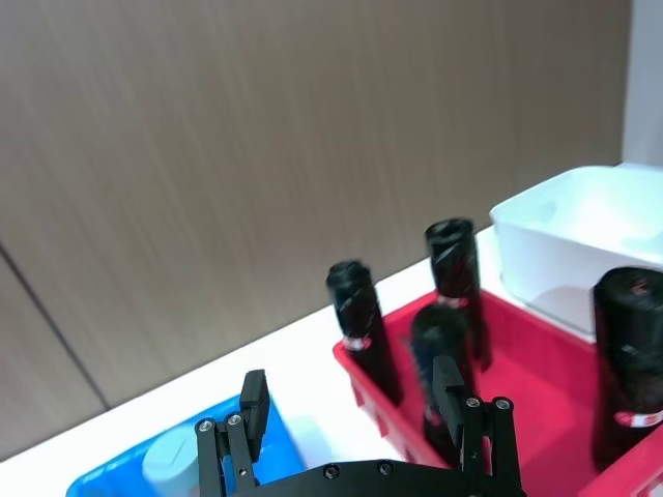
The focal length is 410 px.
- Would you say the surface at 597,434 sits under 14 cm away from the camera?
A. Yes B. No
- B
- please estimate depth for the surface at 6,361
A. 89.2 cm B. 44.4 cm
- B
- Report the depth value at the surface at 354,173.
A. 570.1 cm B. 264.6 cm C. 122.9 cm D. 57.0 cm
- D
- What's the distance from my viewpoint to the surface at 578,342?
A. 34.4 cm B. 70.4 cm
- A
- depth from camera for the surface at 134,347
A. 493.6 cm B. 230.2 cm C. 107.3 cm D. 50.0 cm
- D
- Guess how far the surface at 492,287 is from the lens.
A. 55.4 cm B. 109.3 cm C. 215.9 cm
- A
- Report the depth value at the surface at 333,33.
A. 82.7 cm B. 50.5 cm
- B
